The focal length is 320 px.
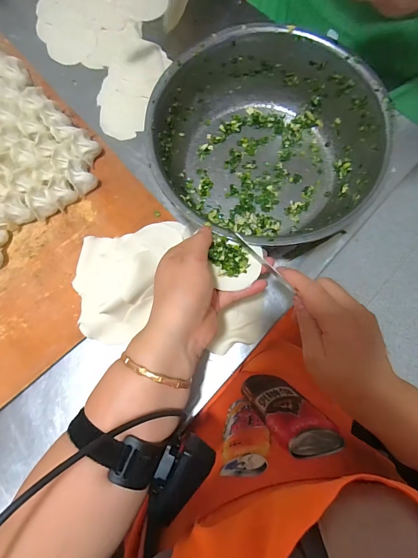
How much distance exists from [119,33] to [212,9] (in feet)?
0.486

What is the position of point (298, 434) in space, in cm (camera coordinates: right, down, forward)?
(9.9, 17.2, 35.6)

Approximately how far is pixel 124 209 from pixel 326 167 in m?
0.287

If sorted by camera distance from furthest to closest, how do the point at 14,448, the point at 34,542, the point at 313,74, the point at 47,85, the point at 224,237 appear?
the point at 47,85, the point at 313,74, the point at 14,448, the point at 224,237, the point at 34,542

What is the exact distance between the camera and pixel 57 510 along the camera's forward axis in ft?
0.767

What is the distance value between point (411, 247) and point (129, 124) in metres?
1.041

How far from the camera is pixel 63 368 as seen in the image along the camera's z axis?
15.61 inches

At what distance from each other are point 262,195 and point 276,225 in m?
0.047

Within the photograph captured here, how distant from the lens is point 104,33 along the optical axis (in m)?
0.498

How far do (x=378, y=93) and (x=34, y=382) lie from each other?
21.04 inches

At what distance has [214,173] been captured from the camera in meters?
0.448

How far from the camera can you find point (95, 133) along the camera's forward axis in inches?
18.17

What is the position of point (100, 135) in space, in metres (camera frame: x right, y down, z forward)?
(-0.155, -0.205, 0.461)

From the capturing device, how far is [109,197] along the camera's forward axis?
44.1 cm

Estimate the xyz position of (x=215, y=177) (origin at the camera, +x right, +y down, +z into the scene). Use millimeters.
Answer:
(9, -141, 447)

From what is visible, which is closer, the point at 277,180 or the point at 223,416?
the point at 223,416

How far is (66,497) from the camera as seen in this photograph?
0.235 meters

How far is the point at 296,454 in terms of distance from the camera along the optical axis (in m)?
0.337

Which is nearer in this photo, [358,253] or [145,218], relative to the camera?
[145,218]

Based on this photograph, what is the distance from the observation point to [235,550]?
0.211 meters

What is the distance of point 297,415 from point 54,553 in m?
0.264

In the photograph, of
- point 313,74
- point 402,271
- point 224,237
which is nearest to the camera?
point 224,237

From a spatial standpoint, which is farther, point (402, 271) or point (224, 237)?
point (402, 271)
